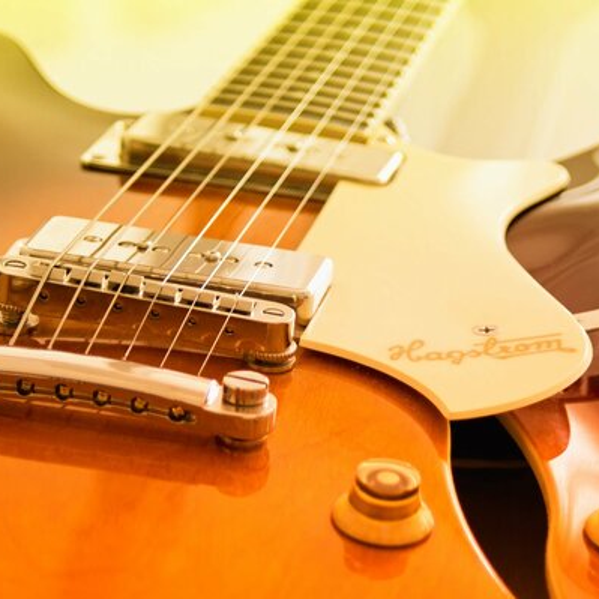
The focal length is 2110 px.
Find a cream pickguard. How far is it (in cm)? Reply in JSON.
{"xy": [445, 285], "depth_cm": 62.9}
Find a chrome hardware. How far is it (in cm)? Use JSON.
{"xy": [95, 388], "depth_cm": 55.3}
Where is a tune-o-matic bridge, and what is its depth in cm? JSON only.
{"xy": [158, 288], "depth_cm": 60.0}
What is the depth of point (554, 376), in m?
0.583
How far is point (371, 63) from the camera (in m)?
0.824
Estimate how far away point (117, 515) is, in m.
0.521
